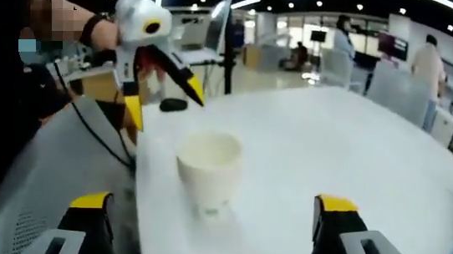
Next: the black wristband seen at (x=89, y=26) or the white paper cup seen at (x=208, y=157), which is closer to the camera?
The closer one is the white paper cup.
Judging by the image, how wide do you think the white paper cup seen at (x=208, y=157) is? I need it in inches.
I'd put it at 2.5 in.
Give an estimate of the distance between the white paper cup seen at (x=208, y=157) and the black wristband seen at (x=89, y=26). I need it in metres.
Somewhere around 0.294 m.
